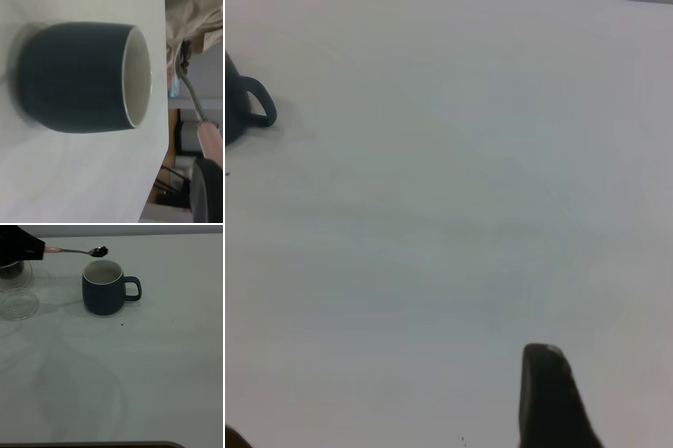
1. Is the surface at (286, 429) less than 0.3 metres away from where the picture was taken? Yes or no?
No.
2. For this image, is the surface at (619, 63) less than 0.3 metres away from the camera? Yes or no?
No.
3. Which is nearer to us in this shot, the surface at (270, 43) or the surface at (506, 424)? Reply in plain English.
Between the surface at (270, 43) and the surface at (506, 424), the one that comes first in depth is the surface at (506, 424).
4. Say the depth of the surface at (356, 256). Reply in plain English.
The distance between the lens and the surface at (356, 256) is 0.531 metres.
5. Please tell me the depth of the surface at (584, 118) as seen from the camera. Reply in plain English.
The camera sees the surface at (584, 118) at a depth of 0.636 metres.
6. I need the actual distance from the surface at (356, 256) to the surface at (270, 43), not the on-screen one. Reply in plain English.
From the surface at (356, 256) to the surface at (270, 43) it is 0.324 metres.
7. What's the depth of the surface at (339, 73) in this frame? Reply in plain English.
The surface at (339, 73) sits 0.664 metres from the camera.
